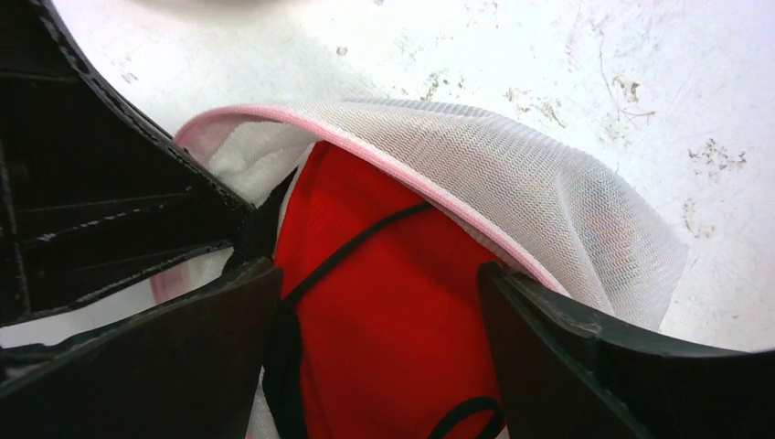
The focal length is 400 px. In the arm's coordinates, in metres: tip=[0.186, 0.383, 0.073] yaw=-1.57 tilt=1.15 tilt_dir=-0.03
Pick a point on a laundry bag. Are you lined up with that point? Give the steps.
Laundry bag: pixel (496, 200)
Going straight down, the gripper lands at: (376, 267)
Offset right in the picture ≈ 0.036 m
Offset up in the picture ≈ 0.016 m
Picture right, in the arm's axes = (cos(yaw), sin(yaw)) = (cos(-1.57), sin(-1.57)) = (0.001, -1.000)
Picture up, in the arm's axes = (-sin(yaw), cos(yaw)) = (1.000, 0.001)
Move = offset right × picture right + offset up × picture up = 0.036 × (0.001, -1.000) + 0.016 × (1.000, 0.001) = (0.016, -0.036) m
New position = tip + move = (0.186, 0.383) + (0.016, -0.036) = (0.202, 0.347) m
Distance to move = √(0.016² + (-0.036)²) = 0.039 m
Lined up (within 0.02 m)? 0.039 ≥ 0.02, so no
